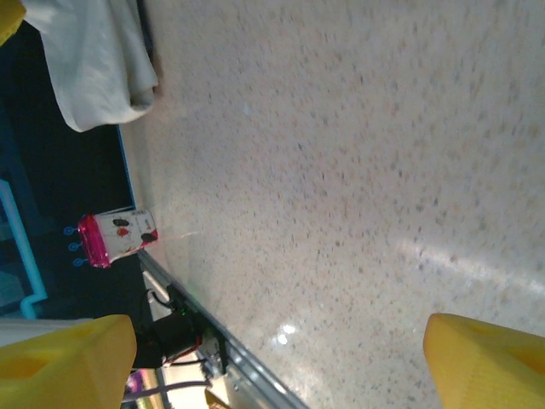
What is the distance between the camera and the t-shirt at pixel x=98, y=59, in cm? Format: JSON
Answer:
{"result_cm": 40.2}
What's the distance to pixel x=198, y=376 from the camera position, in cm? Format: JSON
Answer:
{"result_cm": 60.6}
Determine the distance from the t-shirt at pixel x=98, y=59 to pixel x=140, y=330. (Unit: cm) Format: JSON
Answer:
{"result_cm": 36.8}
Tell me the distance from the viewpoint to pixel x=204, y=137. (Unit: cm) Format: JSON
Answer:
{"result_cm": 35.7}
What's the distance from my viewpoint to pixel x=45, y=14, in cm? Format: JSON
Answer:
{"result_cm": 45.4}
Is the distance from the camera to pixel x=78, y=253 smaller than the distance from the camera to pixel x=503, y=216? Format: JSON
Answer:
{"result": false}
